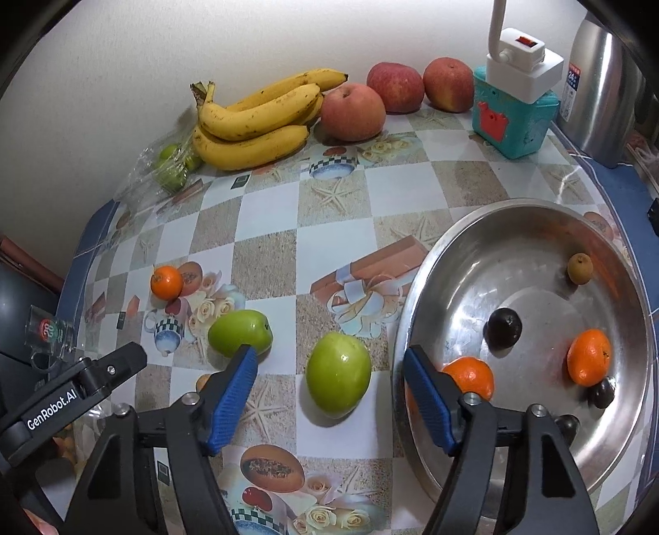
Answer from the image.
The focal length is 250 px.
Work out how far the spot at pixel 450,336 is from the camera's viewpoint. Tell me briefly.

From the lens, the spot at pixel 450,336 is about 155 mm away.

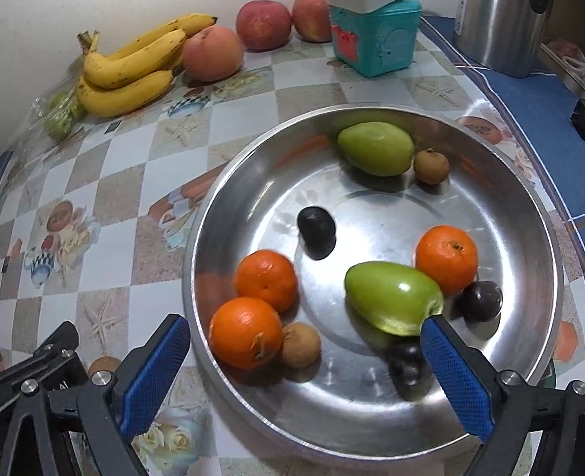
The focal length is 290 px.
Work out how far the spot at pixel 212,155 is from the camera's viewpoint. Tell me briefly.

From the lens, the spot at pixel 212,155 is about 243 mm away.

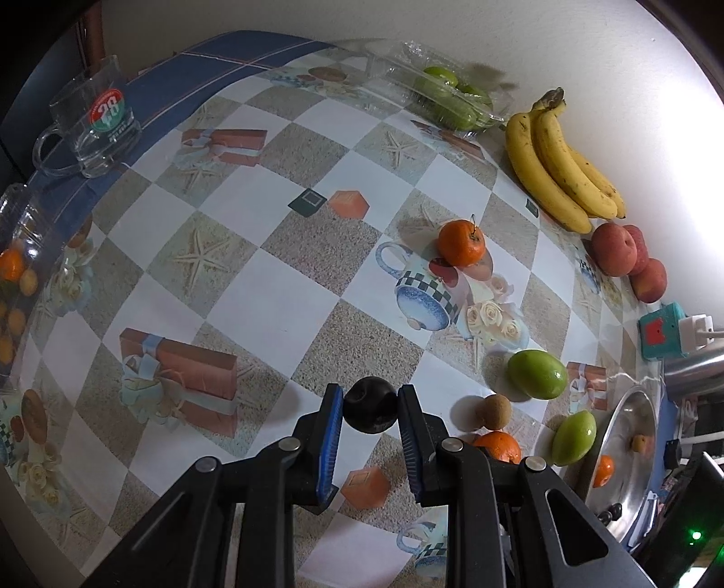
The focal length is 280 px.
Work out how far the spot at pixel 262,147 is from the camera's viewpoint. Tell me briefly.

From the lens, the spot at pixel 262,147 is about 199 mm away.

